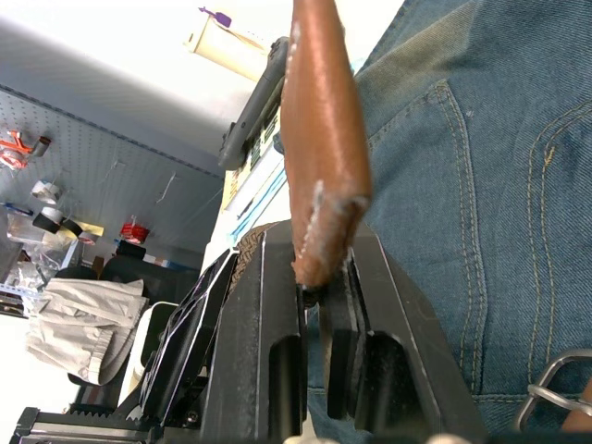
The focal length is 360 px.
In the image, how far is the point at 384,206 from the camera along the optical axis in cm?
26.7

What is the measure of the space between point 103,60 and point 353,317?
38.23 inches

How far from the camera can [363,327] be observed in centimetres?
6.1

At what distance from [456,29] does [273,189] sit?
0.31m

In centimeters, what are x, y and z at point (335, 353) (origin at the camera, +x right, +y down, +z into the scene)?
(0.7, 2.4, 6.2)

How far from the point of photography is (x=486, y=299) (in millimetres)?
169

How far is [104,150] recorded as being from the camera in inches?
38.55

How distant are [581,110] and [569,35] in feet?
0.15

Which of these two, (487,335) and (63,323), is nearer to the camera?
(487,335)

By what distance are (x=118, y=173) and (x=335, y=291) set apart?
1.15m

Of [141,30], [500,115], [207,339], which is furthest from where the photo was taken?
[141,30]

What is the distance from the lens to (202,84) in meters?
0.85

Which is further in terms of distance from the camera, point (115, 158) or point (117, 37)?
point (115, 158)

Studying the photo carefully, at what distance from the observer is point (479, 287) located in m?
0.17

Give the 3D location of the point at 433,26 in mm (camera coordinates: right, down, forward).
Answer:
(102, -136, 259)

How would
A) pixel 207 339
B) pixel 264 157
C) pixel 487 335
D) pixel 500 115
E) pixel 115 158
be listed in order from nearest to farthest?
pixel 207 339 < pixel 487 335 < pixel 500 115 < pixel 264 157 < pixel 115 158

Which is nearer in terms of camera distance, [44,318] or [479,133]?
[479,133]

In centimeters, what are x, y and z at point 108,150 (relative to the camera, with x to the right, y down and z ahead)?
(-49.7, -17.5, 97.6)

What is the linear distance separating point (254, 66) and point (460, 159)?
22.40 inches

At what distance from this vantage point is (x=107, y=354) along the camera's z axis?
4.027ft

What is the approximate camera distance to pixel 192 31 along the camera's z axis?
62.8cm

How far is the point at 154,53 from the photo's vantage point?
794 millimetres

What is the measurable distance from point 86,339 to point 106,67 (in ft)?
2.95
